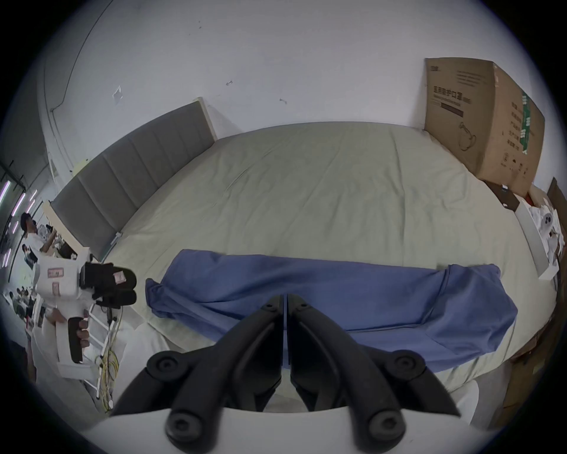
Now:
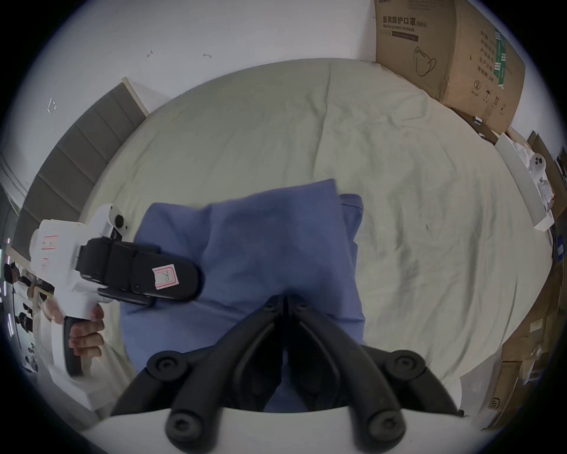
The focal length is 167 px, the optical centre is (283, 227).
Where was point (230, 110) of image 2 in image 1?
[325, 170]
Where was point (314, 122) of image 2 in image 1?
[397, 202]
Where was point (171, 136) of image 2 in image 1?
[267, 176]
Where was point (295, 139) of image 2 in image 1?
[388, 215]
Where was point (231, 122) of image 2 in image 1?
[332, 184]
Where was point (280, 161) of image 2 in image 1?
[381, 231]
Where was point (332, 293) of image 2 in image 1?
[418, 313]
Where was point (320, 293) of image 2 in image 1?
[412, 313]
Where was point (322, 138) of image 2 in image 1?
[405, 217]
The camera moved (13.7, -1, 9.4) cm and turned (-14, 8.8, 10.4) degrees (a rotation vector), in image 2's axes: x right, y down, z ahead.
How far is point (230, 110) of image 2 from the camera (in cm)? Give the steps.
Match in image 1: (325, 170)
Lens distortion: too large to triangulate
Estimated depth ≈ 31.7 cm
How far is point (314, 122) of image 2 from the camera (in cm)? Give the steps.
Match in image 1: (397, 202)
Lens distortion: too large to triangulate
Estimated depth ≈ 23.4 cm
